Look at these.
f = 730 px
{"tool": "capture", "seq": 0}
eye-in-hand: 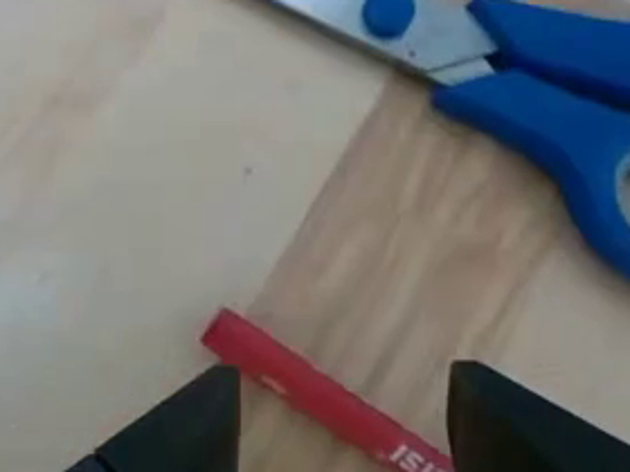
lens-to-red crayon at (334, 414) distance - 0.127 m.
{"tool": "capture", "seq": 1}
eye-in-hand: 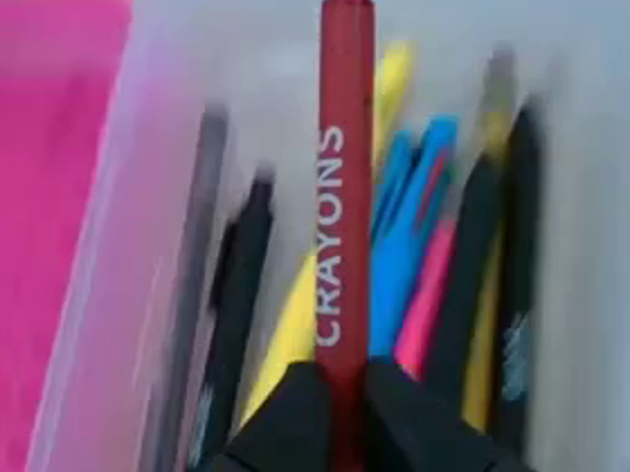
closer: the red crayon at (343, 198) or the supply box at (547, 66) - The red crayon.
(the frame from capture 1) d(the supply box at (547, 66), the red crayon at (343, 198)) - 0.138 m.
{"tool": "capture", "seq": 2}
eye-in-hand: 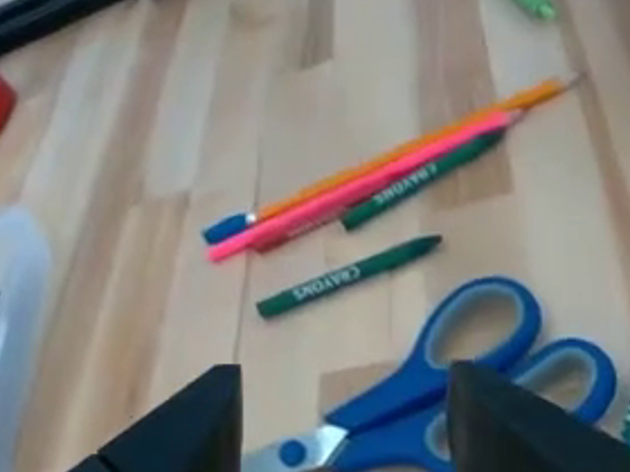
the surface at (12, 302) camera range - 0.380 m.
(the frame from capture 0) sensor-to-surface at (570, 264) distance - 0.147 m.
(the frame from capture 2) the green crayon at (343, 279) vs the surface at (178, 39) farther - The surface at (178, 39).
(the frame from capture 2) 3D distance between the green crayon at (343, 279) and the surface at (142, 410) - 0.110 m.
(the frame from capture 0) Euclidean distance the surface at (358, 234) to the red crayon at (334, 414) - 0.034 m.
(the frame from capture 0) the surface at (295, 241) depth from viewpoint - 0.137 m.
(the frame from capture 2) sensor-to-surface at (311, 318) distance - 0.324 m.
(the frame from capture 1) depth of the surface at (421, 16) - 0.232 m.
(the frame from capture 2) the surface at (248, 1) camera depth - 0.560 m.
